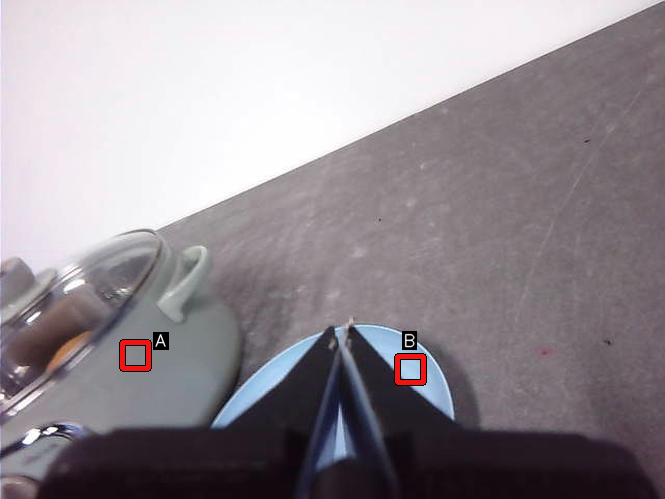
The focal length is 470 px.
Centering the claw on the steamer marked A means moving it 0.148 m left and 0.123 m down.
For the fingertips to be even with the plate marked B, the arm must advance 0.169 m.
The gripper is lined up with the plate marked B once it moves 0.051 m right and 0.132 m down.
